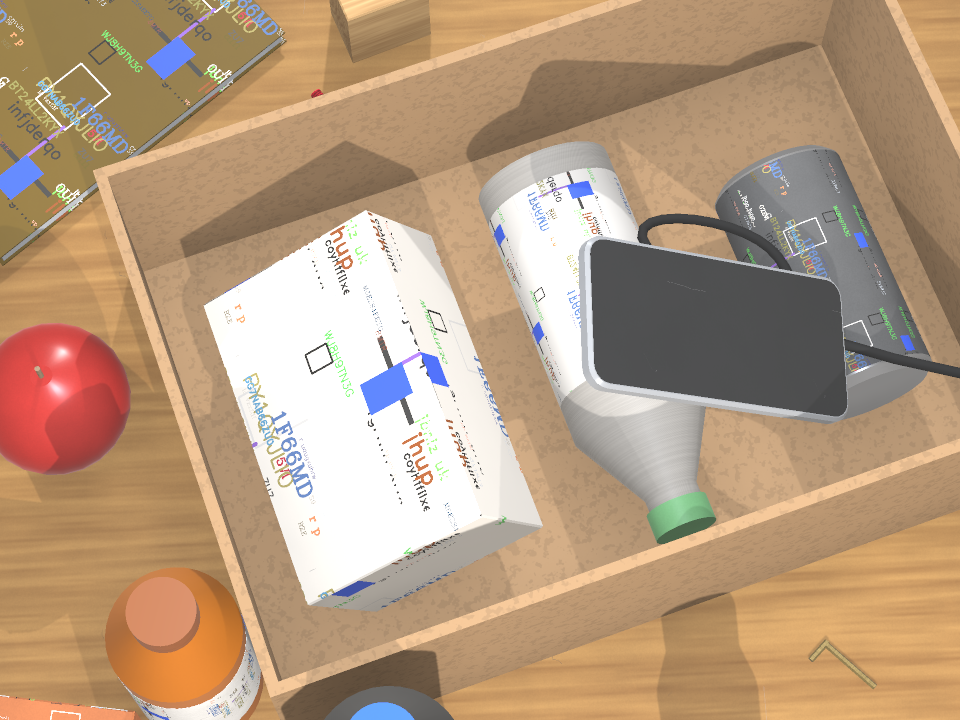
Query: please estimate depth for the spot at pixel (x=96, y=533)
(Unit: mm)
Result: around 1163 mm
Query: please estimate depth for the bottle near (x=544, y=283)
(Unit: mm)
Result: around 1138 mm
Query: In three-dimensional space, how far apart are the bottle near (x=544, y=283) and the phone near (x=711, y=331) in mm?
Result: around 103 mm
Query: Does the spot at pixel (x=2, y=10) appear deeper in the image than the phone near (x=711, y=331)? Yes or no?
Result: yes
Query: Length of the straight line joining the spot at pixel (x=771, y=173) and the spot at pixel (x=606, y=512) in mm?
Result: around 182 mm
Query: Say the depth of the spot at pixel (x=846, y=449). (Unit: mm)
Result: around 1171 mm
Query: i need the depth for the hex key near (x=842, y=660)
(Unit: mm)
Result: around 1136 mm
